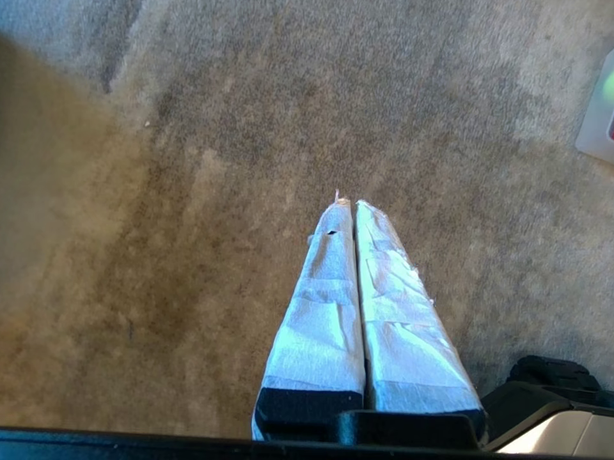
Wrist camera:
viewer distance to pixel (62,20) ... 596 mm
3D distance between the box seen at (596,115) and pixel (50,163) ... 770 mm
range to the box seen at (596,115) ... 575 mm
